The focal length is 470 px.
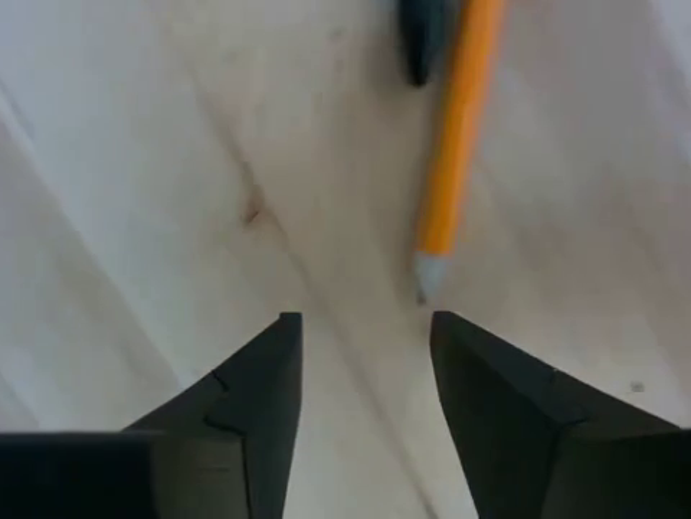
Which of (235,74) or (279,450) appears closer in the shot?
(279,450)

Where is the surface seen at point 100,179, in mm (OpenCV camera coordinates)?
(-59, -19, 111)

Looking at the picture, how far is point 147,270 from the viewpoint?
116 mm

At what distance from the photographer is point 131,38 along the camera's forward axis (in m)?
0.10

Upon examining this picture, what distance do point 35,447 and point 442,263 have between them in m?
0.09

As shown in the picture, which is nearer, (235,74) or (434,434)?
(235,74)

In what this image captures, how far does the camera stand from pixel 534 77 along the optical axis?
9.9cm

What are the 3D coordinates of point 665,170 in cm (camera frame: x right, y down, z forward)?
(6.9, -1.9, 10.2)

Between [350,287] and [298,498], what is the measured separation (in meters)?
0.07

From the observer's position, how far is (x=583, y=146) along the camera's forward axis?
0.10 meters

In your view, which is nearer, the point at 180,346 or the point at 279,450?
the point at 279,450

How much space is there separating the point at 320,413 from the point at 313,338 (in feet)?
0.07

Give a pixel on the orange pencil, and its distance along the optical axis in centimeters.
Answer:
(458, 137), 10.1 centimeters

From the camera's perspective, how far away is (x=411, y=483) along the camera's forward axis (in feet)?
0.42

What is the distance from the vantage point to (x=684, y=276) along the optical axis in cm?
10.8

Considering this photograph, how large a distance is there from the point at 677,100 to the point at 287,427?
10.2cm

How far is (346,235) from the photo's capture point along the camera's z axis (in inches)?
4.35

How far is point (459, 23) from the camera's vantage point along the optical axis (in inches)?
3.79
